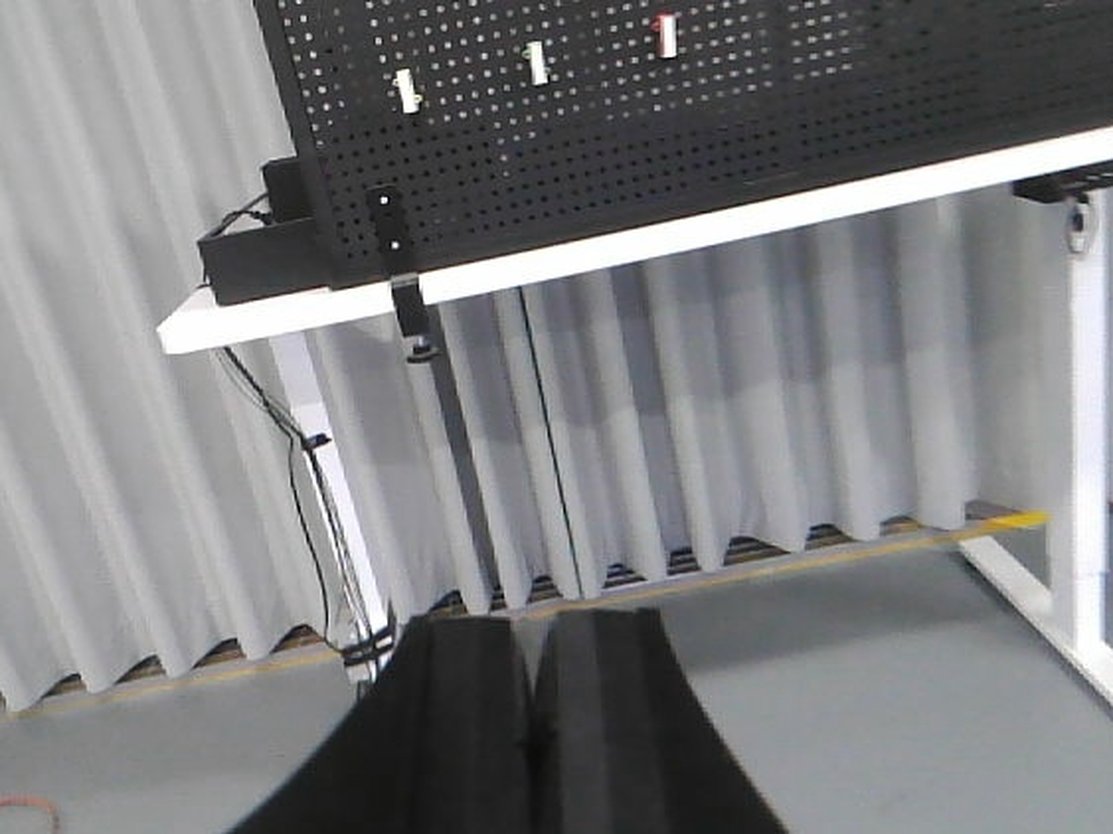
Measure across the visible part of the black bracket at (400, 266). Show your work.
Physical size: about 17.9 cm
Edges: (380, 186), (424, 360)
Size in pixels = sqrt((424 - 380)^2 + (360 - 186)^2) = 179 px
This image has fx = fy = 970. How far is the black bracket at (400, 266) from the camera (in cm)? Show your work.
Depth = focal length * physical size / size in pixels = 970 * 17.9 / 179 = 97.0 cm
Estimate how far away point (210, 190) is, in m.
1.679
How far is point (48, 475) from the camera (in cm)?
183.1
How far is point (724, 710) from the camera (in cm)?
155.6
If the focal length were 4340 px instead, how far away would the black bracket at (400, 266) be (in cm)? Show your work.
Depth = focal length * physical size / size in pixels = 4340 * 17.9 / 179 = 434.0 cm
